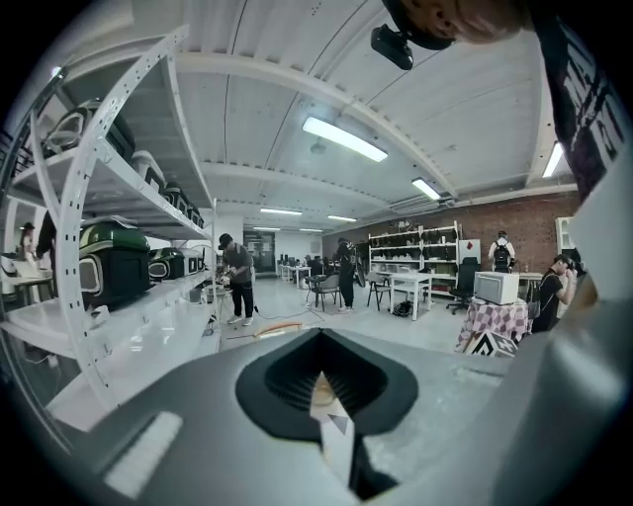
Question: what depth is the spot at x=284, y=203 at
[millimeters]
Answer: 4386 mm

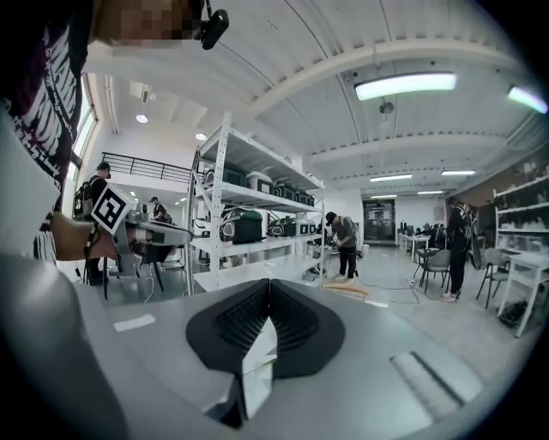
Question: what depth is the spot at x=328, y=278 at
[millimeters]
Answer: 2493 mm

